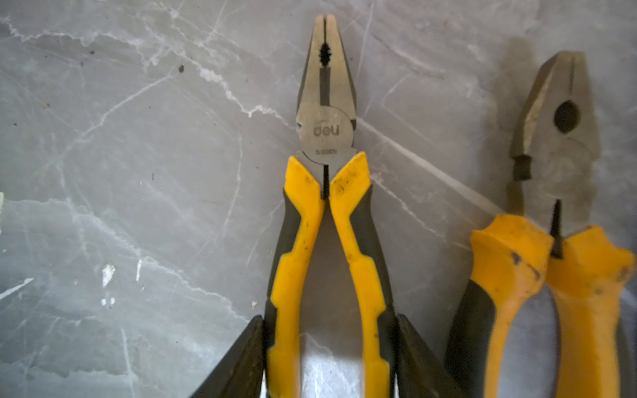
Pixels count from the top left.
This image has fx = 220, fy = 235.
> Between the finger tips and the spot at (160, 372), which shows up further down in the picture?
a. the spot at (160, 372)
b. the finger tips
a. the spot at (160, 372)
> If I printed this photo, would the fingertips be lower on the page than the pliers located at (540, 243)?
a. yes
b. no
a. yes
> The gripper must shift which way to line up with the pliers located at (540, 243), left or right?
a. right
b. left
a. right
